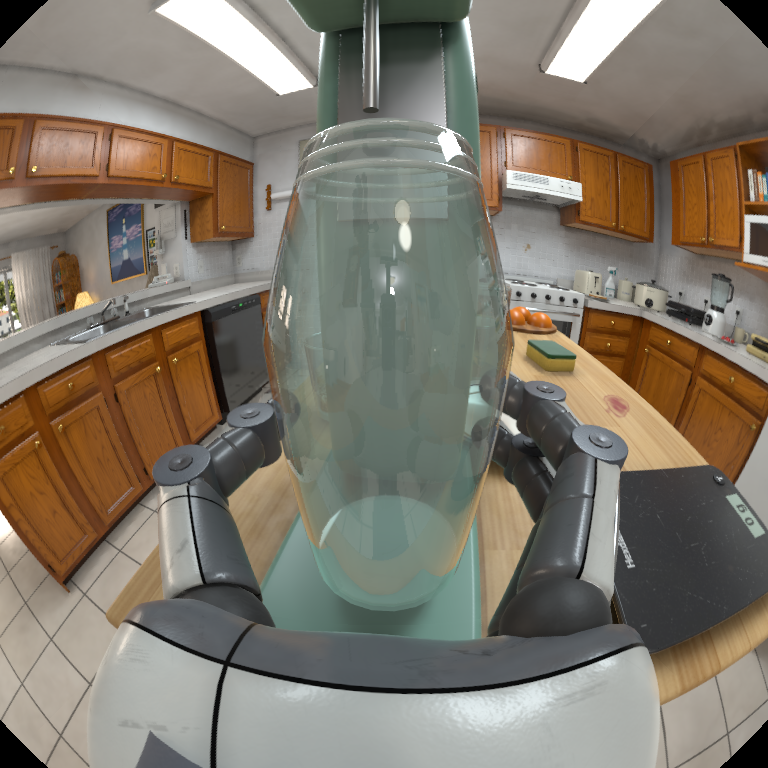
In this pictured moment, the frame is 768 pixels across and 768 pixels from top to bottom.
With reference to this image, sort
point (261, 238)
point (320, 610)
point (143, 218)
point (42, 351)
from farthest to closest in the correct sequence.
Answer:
1. point (143, 218)
2. point (261, 238)
3. point (42, 351)
4. point (320, 610)

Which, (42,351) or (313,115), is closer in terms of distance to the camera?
(42,351)

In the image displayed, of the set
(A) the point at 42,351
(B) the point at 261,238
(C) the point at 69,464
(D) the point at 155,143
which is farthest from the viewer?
(B) the point at 261,238

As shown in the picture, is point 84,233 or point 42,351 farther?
point 84,233

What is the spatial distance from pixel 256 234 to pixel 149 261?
193.8 cm

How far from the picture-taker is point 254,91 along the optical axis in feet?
4.200

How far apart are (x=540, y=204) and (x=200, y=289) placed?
293.4 centimetres

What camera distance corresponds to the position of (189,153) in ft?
4.640

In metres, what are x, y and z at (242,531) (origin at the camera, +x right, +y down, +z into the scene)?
(-0.106, 0.111, 0.196)

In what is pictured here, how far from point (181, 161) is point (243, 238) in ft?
3.696

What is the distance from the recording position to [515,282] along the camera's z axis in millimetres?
1886

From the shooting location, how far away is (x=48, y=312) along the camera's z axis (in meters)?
2.970

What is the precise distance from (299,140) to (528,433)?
3.028 metres

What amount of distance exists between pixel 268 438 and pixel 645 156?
352.0 cm

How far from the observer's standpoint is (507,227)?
6.994 feet

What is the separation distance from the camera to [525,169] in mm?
1642

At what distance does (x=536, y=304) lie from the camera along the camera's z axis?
179.4 cm

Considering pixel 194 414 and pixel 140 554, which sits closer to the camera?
pixel 140 554

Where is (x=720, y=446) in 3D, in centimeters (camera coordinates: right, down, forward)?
(169.0, 31.4, 84.7)

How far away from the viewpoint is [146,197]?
55.23 inches

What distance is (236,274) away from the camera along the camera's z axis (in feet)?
8.694

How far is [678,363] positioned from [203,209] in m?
3.506

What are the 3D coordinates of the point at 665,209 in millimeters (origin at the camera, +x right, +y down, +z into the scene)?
(2561, -1588, 1621)
